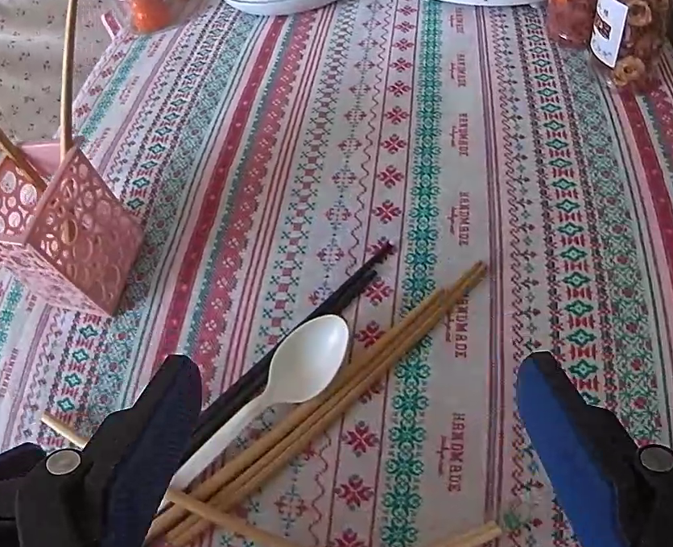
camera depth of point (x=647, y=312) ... 24.2cm
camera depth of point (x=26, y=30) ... 54.8cm
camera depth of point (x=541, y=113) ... 32.7cm
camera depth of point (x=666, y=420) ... 20.9cm
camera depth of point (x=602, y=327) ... 24.5cm
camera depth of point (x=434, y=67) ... 36.9cm
